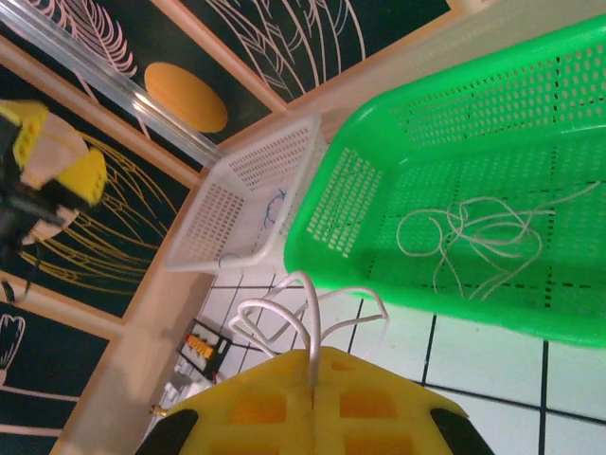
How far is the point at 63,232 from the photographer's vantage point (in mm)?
674

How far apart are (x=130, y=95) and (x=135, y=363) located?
53.6 cm

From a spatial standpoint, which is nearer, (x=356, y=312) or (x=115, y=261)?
(x=356, y=312)

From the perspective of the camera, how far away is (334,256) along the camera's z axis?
1.569 feet

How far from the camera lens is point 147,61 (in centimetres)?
68.2

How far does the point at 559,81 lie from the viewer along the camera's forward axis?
33.8 centimetres

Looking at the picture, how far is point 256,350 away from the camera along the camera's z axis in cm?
55.4

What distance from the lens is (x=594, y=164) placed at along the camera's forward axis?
333 millimetres

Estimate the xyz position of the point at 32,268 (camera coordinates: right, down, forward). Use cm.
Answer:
(-46.6, 6.4, 63.9)

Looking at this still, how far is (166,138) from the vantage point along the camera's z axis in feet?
2.687

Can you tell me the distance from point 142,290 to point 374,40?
2.026 ft

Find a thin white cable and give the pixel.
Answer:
(305,308)

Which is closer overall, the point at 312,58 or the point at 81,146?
the point at 312,58

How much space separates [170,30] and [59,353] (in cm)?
58.0

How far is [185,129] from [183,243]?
10.26 inches

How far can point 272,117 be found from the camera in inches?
27.84

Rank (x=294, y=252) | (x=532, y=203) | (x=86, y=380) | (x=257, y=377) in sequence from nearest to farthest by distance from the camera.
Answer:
(x=257, y=377) → (x=532, y=203) → (x=294, y=252) → (x=86, y=380)

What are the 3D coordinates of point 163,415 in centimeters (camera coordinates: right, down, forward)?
(-22.7, 29.9, 60.4)
